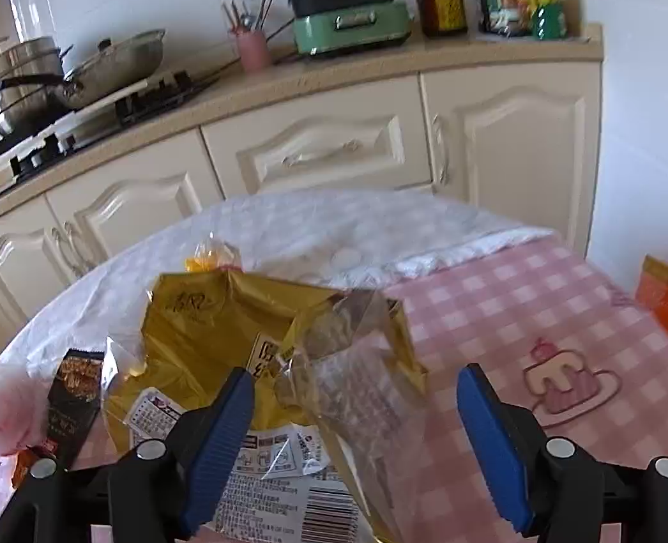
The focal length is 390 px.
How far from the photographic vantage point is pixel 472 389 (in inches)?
3.87

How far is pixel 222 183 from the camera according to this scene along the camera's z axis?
2.366 ft

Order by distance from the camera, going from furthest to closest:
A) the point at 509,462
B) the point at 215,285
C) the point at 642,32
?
the point at 642,32
the point at 215,285
the point at 509,462

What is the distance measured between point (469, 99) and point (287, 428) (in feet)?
2.254

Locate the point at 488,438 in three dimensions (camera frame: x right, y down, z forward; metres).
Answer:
(0.037, 0.041, 0.085)

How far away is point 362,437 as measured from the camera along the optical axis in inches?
5.04

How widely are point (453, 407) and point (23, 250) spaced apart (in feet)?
3.334

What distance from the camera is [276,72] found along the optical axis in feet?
2.454

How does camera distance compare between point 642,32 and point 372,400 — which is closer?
point 372,400

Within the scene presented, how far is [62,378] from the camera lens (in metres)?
0.230

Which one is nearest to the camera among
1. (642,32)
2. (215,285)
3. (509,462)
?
(509,462)

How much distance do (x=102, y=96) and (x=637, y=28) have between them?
1.128 metres

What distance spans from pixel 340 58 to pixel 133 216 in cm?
52.2

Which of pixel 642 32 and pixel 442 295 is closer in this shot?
pixel 442 295

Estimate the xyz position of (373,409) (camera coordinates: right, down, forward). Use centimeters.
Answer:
(1.4, 4.9, 13.5)

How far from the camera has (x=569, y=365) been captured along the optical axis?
0.170 metres

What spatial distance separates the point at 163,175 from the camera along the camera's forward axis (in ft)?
2.291

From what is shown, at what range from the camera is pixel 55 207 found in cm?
70.3

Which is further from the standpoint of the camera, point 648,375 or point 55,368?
point 55,368

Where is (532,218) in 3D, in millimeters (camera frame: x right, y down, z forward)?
(449, -121, 810)

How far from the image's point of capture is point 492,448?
82 mm

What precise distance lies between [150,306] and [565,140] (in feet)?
2.763

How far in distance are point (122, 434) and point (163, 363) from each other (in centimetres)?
4.2
